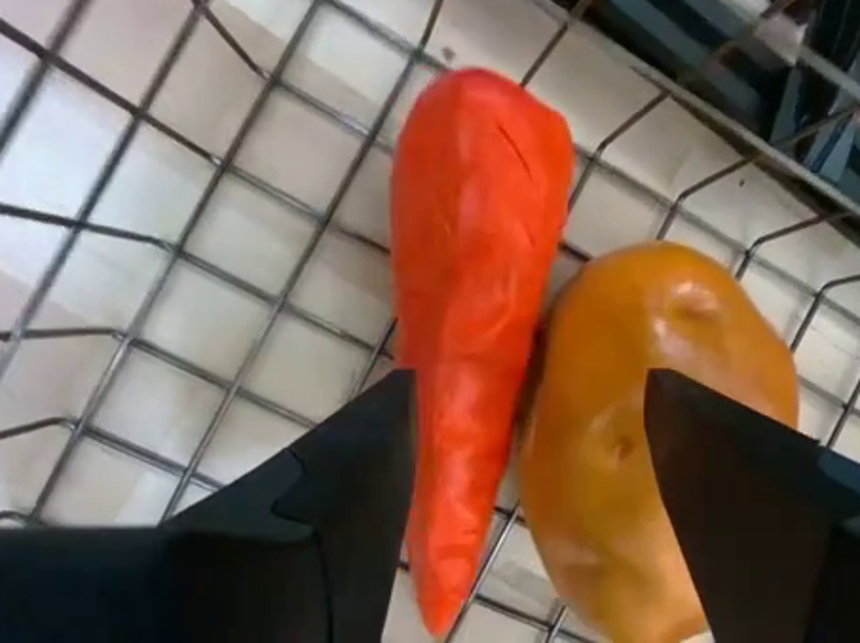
How far is the carrot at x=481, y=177 from where the fingertips are?
A) 2.0 centimetres
B) 4.0 centimetres
C) 5.6 centimetres
D) 2.8 centimetres
C) 5.6 centimetres
